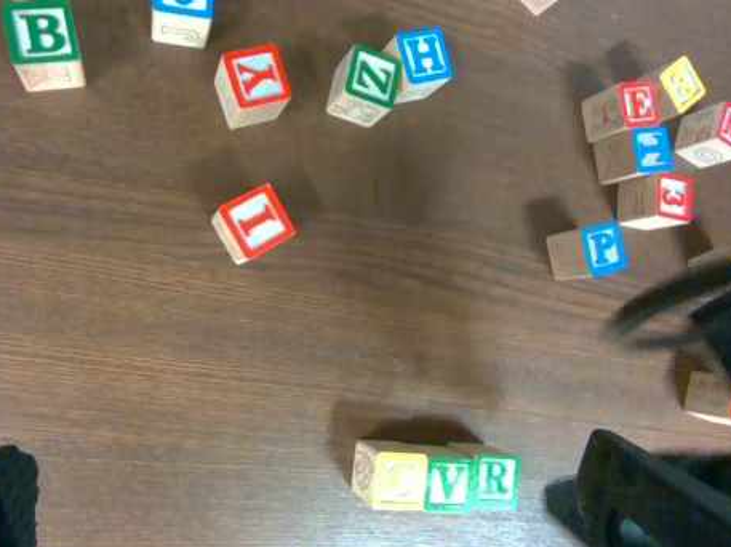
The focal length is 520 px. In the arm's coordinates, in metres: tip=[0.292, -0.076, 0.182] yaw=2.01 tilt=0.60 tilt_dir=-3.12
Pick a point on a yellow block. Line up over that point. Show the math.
Yellow block: at (680, 80)
Going straight down, the gripper lands at: (192, 380)
Offset right in the picture ≈ 0.319 m
Offset up in the picture ≈ 0.202 m
Picture right, in the arm's axes = (cos(yaw), sin(yaw)) = (cos(2.01), sin(2.01)) = (-0.425, 0.905)
Picture up, in the arm's axes = (-sin(yaw), cos(yaw)) = (-0.905, -0.425)
Move = offset right * picture right + offset up * picture up = 0.319 * (-0.425, 0.905) + 0.202 * (-0.905, -0.425) = (-0.318, 0.203) m
Target = tip + move = (0.292, -0.076) + (-0.318, 0.203) = (-0.026, 0.127) m
Length of the move = sqrt((-0.318)^2 + 0.203^2) = 0.377 m
Lined up already (within 0.02 m)? 0.377 >= 0.02, so no
